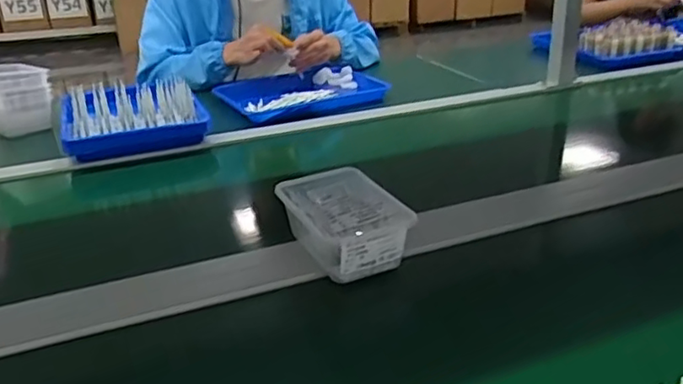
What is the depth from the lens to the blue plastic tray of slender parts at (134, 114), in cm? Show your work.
Opposite edges: (60, 138), (209, 113)
Physical size parallel to the image plane ~ 27.4 cm
Apparent size = sqrt((209 - 60)**2 + (138 - 113)**2) = 151 px
Focal length ~ 610 px
Depth = focal length * physical size / apparent size = 610 * 27.4 / 151 = 110.7 cm
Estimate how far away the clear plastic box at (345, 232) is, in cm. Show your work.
Opposite edges: (295, 239), (406, 205)
Physical size parallel to the image plane ~ 13.7 cm
Apparent size = sqrt((406 - 295)**2 + (239 - 205)**2) = 116 px
Depth = focal length * physical size / apparent size = 610 * 13.7 / 116 = 72.0 cm
